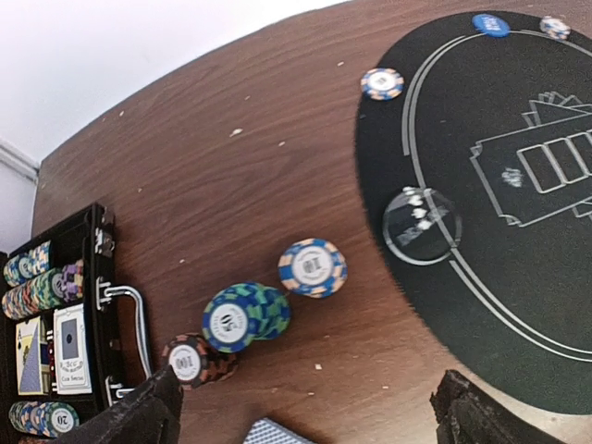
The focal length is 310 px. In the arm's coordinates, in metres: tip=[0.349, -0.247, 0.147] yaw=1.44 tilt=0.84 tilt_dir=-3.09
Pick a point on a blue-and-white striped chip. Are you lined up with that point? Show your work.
Blue-and-white striped chip: pixel (313, 270)
Where the gripper would land if it went straight down: (342, 372)
Offset right in the picture ≈ -0.018 m
Offset up in the picture ≈ 0.072 m
Picture right, in the arm's axes = (cos(yaw), sin(yaw)) = (cos(1.44), sin(1.44)) = (0.130, 0.991)
Picture up, in the arm's axes = (-sin(yaw), cos(yaw)) = (-0.991, 0.130)
Move = offset right × picture right + offset up × picture up = -0.018 × (0.130, 0.991) + 0.072 × (-0.991, 0.130) = (-0.074, -0.008) m
Target = tip + move = (0.349, -0.247) + (-0.074, -0.008) = (0.275, -0.255) m
Distance to move = √((-0.074)² + (-0.008)²) = 0.074 m
Lined up (within 0.02 m)? 0.074 ≥ 0.02, so no
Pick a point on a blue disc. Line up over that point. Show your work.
Blue disc: pixel (487, 23)
Where the gripper would land if it went straight down: (342, 372)
Offset right in the picture ≈ 0.214 m
Offset up in the picture ≈ 0.373 m
Picture right, in the arm's axes = (cos(yaw), sin(yaw)) = (cos(1.44), sin(1.44)) = (0.130, 0.991)
Picture up, in the arm's axes = (-sin(yaw), cos(yaw)) = (-0.991, 0.130)
Move = offset right × picture right + offset up × picture up = 0.214 × (0.130, 0.991) + 0.373 × (-0.991, 0.130) = (-0.342, 0.261) m
Target = tip + move = (0.349, -0.247) + (-0.342, 0.261) = (0.007, 0.014) m
Distance to move = √((-0.342)² + 0.261²) = 0.430 m
Already lined up (within 0.02 m)? 0.430 ≥ 0.02, so no
